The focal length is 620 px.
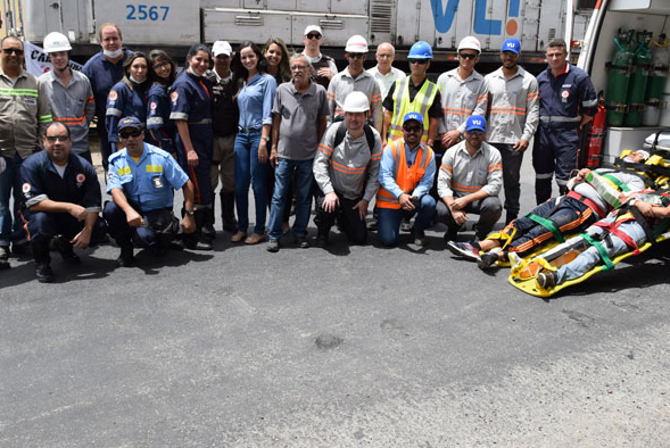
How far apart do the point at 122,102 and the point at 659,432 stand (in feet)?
16.1

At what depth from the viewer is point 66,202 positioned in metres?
5.03

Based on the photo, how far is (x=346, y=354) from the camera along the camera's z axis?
12.4 ft

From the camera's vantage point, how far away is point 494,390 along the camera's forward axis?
3401 millimetres

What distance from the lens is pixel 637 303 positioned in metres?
4.69

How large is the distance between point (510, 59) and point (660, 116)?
2.04m

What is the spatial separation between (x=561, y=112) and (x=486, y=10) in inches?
342

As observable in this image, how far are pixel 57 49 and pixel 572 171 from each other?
497 centimetres

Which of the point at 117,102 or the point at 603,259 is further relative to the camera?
the point at 117,102

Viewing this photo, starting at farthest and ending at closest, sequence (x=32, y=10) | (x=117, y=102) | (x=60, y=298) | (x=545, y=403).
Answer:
(x=32, y=10) > (x=117, y=102) > (x=60, y=298) > (x=545, y=403)

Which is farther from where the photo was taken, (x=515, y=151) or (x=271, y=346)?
(x=515, y=151)

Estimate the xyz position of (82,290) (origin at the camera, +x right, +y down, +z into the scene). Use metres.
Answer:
(-1.94, 0.51, 4.70)

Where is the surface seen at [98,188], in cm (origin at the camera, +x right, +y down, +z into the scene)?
(-201, -31, 520)

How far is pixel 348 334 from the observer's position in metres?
4.03

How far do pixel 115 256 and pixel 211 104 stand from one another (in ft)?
5.47

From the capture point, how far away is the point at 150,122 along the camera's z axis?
5.63 metres

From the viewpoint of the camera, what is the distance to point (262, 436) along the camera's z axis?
2945mm

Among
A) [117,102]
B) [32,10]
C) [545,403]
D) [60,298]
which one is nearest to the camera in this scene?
[545,403]

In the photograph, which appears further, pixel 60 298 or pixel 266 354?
pixel 60 298

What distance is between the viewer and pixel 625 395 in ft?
11.2

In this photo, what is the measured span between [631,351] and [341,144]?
3.02m

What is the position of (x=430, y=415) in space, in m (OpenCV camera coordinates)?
(0.48, 0.96, 3.15)

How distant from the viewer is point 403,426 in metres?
3.05
